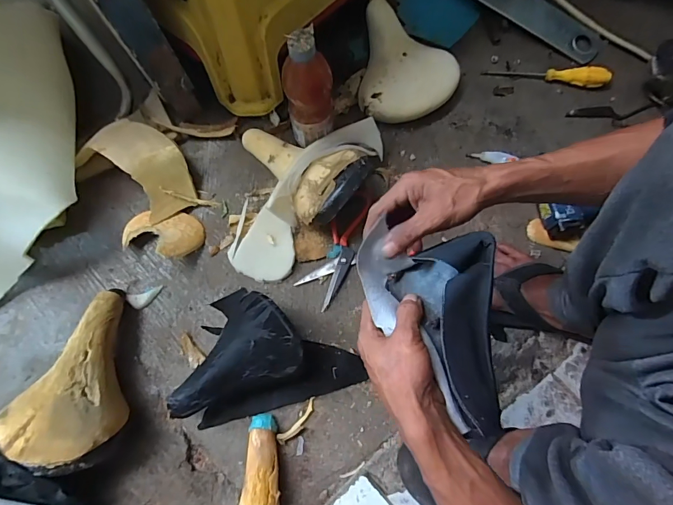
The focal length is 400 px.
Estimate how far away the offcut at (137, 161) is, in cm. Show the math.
Opposite edges: (95, 133), (193, 205)
Actual size across the view ≈ 19.2 cm
Size in the image = √((193 − 95)² + (205 − 133)²) = 122 px
Depth = focal length × actual size ÷ size in the image = 400 × 19.2 ÷ 122 = 63.0 cm
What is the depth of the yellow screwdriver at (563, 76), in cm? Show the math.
Opposite edges: (482, 74), (612, 74)
Actual size across the view ≈ 23.3 cm
Size in the image = 612 − 482 = 130 px
Depth = focal length × actual size ÷ size in the image = 400 × 23.3 ÷ 130 = 71.7 cm
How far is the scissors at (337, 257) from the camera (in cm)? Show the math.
Opposite edges: (369, 195), (321, 312)
Actual size across the view ≈ 20.3 cm
Size in the image = √((369 − 321)² + (312 − 195)²) = 126 px
Depth = focal length × actual size ÷ size in the image = 400 × 20.3 ÷ 126 = 64.4 cm
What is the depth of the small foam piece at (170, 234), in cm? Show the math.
Opposite edges: (122, 232), (205, 237)
Actual size across the view ≈ 12.9 cm
Size in the image = √((205 − 122)² + (237 − 232)²) = 83 px
Depth = focal length × actual size ÷ size in the image = 400 × 12.9 ÷ 83 = 62.2 cm
